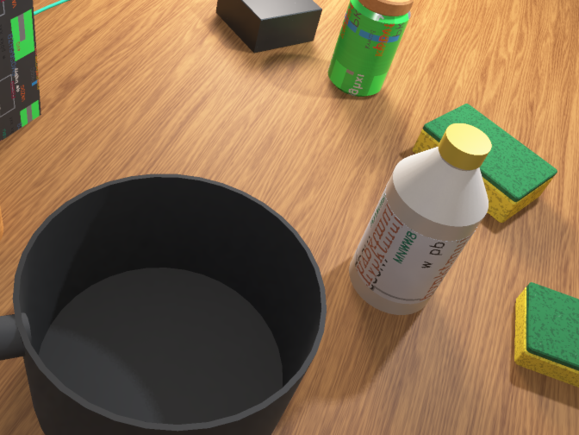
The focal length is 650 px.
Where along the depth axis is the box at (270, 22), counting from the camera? roughly 671mm
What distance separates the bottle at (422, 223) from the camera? roughly 426mm
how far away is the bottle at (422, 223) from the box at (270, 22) roughly 338mm
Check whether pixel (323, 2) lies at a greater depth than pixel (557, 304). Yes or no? yes
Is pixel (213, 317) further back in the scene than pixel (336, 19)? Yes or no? no
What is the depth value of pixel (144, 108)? roughly 592mm
